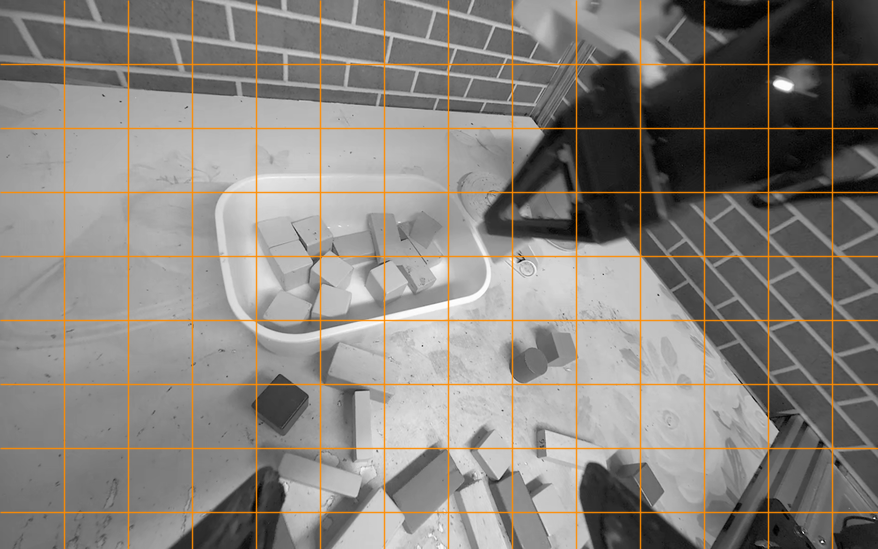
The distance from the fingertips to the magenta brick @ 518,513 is 22.7 cm.
